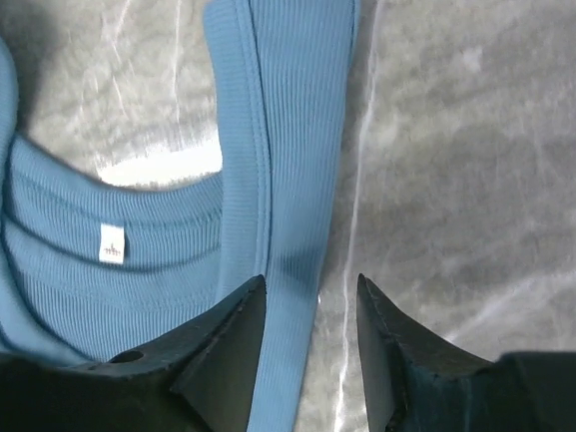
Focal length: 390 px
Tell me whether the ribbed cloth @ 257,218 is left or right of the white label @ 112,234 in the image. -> right
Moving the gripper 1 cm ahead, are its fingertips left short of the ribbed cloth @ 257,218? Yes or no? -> yes
